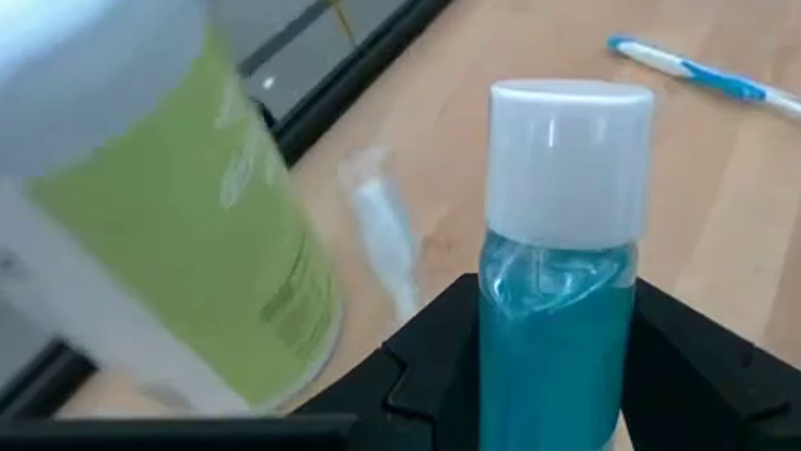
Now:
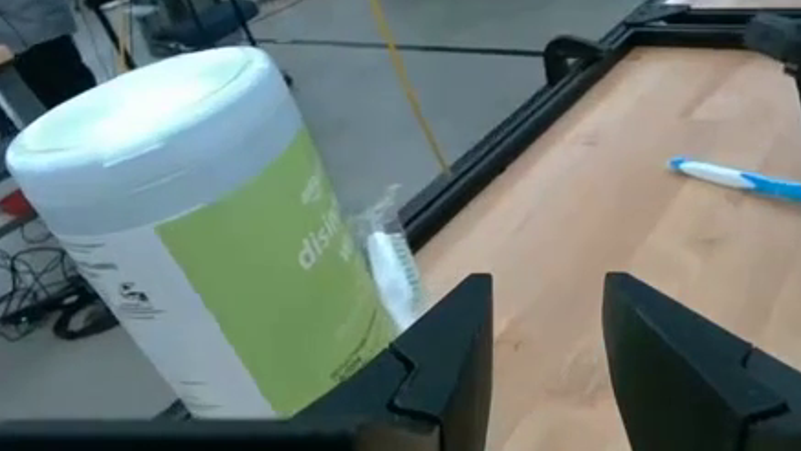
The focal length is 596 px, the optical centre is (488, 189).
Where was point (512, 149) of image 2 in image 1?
[432, 9]
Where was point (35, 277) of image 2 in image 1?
out of view
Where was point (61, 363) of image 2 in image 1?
out of view
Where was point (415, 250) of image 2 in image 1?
[327, 129]
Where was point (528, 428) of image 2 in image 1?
hidden
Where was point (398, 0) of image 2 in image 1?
out of view
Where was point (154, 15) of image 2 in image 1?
out of view
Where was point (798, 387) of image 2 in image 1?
on the gripper
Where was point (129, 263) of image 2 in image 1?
out of view
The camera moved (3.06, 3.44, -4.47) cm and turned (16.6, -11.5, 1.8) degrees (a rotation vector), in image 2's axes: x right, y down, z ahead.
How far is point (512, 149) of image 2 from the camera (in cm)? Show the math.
In image 1: (432, 9)
Lens distortion: small
Without the rotation = (432, 9) rotated by (-16.6, 11.5, -1.8) degrees = (550, 187)
Shift in x = 550 - 512 = 38 px
Pixels from centre = 550 - 488 = 62 px
Depth = (focal length * move right - pixels from centre * move ahead) / shift = (596 * 3.06 - 62 * (-4.47)) / 38 = (1823.76 - (-277.14)) / 38 = 2100.9 / 38 = 55.3 cm
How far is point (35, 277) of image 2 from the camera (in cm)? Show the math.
In image 1: out of view, so can't triangulate
Depth by eye ≈ 216.3 cm
